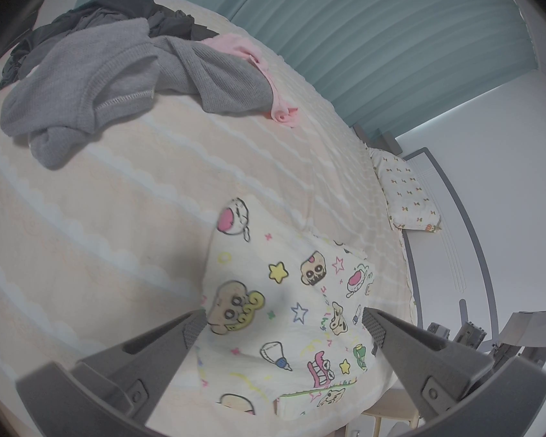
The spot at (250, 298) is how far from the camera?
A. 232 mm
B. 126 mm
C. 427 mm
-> B.
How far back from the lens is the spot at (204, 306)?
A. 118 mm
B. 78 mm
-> A.
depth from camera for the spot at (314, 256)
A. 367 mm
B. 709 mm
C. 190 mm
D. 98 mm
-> C.
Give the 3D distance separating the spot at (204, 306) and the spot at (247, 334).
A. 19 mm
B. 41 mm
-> B.
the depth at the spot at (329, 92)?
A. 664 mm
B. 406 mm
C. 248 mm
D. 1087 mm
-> D.
